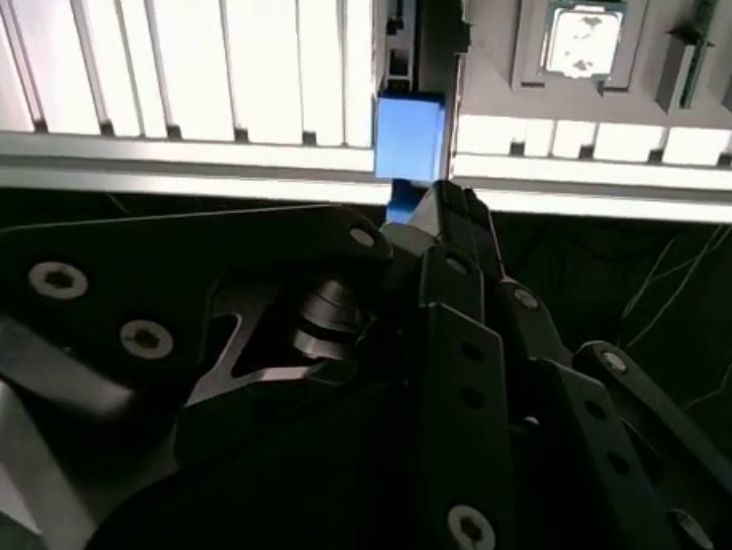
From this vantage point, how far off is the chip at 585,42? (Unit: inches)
11.8
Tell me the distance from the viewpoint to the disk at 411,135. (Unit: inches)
7.5
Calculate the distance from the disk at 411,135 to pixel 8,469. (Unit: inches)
5.7
